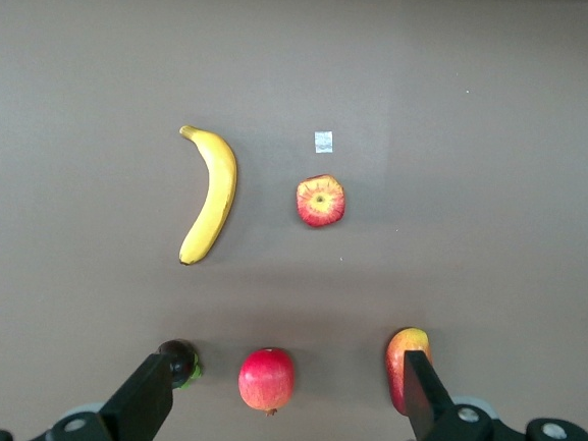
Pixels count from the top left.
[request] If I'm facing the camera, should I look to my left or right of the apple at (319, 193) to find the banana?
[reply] right
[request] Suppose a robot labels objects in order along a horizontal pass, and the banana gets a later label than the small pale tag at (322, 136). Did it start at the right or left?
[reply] right
